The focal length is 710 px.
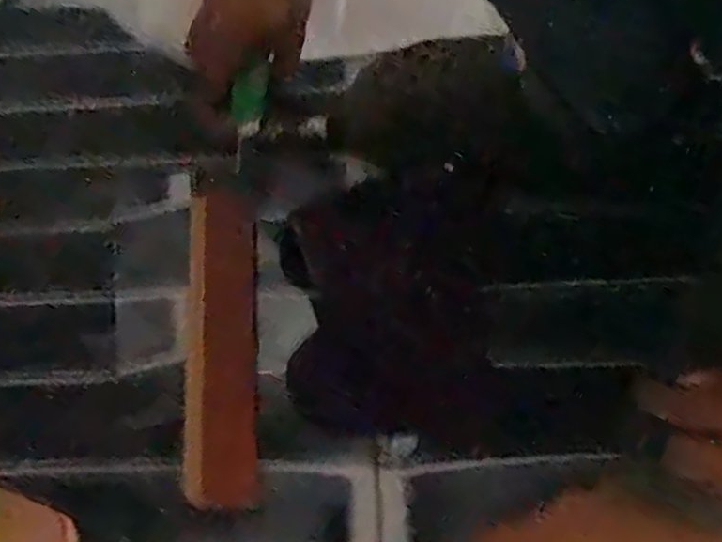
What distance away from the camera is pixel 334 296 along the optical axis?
560 mm

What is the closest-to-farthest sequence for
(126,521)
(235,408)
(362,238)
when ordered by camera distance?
(126,521), (235,408), (362,238)

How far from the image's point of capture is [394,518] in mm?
486

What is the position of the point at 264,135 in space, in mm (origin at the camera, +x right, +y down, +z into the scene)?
(-82, -114, 595)

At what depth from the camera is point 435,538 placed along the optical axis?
0.485 metres

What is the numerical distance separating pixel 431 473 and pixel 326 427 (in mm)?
81

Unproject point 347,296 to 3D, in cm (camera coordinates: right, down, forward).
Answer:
(-1.0, 2.0, 56.1)

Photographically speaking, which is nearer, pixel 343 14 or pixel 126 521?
pixel 126 521

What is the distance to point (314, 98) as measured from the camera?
59.5 centimetres

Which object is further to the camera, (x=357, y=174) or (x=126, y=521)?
(x=357, y=174)

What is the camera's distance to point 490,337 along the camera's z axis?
53.7cm

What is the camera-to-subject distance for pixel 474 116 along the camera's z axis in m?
0.579

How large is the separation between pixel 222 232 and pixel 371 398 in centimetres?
18.2

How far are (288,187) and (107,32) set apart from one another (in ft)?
1.050

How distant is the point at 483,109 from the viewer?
57.9 cm

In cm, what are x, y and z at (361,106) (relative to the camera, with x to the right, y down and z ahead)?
(0.1, -13.9, 59.9)

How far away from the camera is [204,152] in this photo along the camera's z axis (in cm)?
59.1

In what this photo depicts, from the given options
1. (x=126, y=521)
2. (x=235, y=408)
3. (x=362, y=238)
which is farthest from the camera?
(x=362, y=238)

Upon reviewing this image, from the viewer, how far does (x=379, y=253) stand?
582mm

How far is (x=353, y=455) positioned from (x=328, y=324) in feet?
0.342

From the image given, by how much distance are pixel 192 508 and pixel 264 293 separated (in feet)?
0.543

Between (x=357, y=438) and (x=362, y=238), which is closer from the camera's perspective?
(x=357, y=438)

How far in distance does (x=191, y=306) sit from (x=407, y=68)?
264 millimetres
